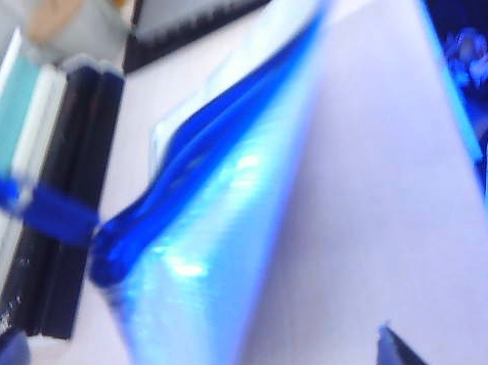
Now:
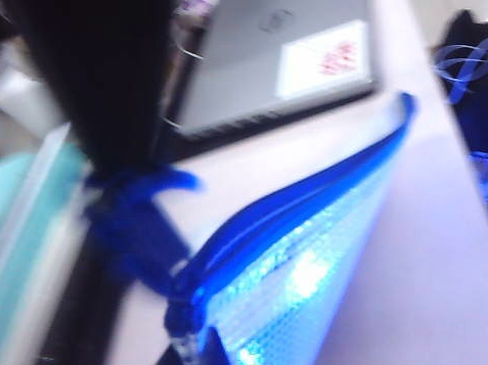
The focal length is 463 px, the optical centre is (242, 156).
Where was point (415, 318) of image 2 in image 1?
[364, 187]
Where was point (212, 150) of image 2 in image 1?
[174, 52]
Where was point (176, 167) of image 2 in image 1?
[140, 73]
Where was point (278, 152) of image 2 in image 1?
[238, 45]
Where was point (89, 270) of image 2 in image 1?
[61, 180]
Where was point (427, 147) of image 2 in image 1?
[382, 19]
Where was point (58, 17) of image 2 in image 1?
moved
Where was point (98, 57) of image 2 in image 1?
moved
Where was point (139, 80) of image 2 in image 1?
moved
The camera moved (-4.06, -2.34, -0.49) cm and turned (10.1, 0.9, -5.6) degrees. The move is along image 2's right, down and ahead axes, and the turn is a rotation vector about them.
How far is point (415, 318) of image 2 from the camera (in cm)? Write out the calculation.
Same point in image 1: (364, 187)
Lens distortion: small
Corrected for the turn = (364, 187) rotated by (-10.1, -0.9, 5.6) degrees = (352, 282)
Parallax in x = 352 - 415 = -63 px
Pixels from centre = 352 - 242 = 110 px
Depth = (focal length * move right - pixels from centre * move ahead) / parallax = (463 * (-4.06) - 110 * (-0.49)) / (-63) = (-1879.78 - (-53.9)) / (-63) = -1825.88 / (-63) = 29.0 cm
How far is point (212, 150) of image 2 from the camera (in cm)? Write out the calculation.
Same point in image 1: (174, 52)
Lens distortion: small
Corrected for the turn = (174, 52) rotated by (-10.1, -0.9, 5.6) degrees = (175, 129)
Parallax in x = 175 - 212 = -37 px
Pixels from centre = 175 - 242 = -67 px
Depth = (focal length * move right - pixels from centre * move ahead) / parallax = (463 * (-4.06) - (-67) * (-0.49)) / (-37) = (-1879.78 - 32.83) / (-37) = -1912.61 / (-37) = 51.7 cm
